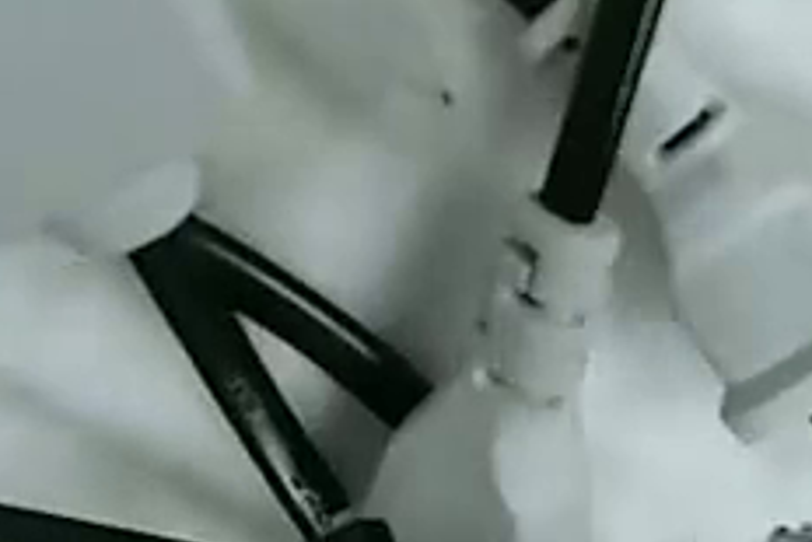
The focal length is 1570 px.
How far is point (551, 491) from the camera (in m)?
0.121
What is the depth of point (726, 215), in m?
0.121
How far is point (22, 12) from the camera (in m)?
0.092
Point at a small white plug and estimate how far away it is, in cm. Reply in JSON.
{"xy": [484, 480], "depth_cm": 12.1}
